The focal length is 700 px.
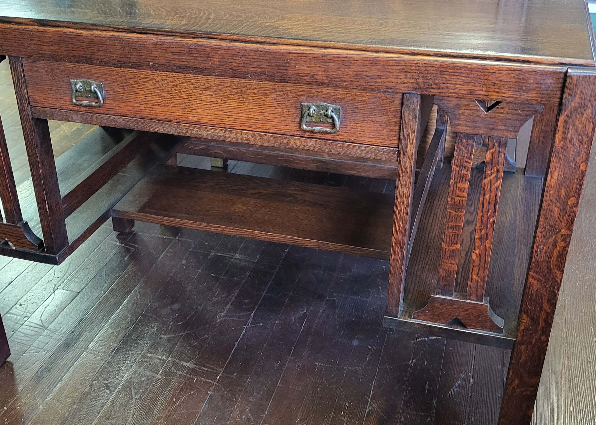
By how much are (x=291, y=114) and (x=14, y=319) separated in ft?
3.50

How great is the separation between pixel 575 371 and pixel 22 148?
7.01ft

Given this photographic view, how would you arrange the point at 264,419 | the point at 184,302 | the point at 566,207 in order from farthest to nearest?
1. the point at 184,302
2. the point at 264,419
3. the point at 566,207

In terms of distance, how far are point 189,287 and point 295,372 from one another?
446mm

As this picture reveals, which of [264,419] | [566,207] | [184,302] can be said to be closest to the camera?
[566,207]

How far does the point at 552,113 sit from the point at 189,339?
110cm

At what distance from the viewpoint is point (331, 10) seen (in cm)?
126

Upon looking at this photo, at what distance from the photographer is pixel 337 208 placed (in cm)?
165

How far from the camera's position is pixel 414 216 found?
4.95 ft

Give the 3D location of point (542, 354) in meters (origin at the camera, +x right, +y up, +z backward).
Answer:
(0.42, -0.25, -1.24)

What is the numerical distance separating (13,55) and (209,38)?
0.39 m

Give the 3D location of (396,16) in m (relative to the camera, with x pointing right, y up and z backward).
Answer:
(0.17, 0.34, -1.22)

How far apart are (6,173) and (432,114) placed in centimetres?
110

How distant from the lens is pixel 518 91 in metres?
1.04

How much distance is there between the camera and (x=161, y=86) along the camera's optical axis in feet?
3.98

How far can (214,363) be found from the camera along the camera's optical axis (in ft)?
5.48

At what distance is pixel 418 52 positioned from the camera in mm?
1060

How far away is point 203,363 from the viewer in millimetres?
1667

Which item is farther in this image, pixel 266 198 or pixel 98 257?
pixel 98 257

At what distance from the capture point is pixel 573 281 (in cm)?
200

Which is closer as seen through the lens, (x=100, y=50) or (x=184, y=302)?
(x=100, y=50)

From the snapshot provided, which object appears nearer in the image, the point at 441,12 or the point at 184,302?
the point at 441,12

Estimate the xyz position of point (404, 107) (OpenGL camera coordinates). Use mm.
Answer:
(167, 165, -1109)
